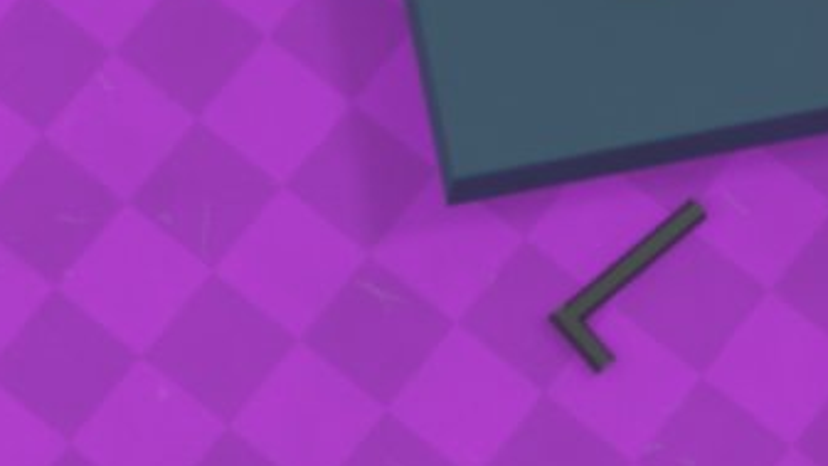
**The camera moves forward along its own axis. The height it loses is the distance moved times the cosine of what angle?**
~13°

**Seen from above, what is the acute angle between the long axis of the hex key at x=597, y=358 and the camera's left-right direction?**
~40°

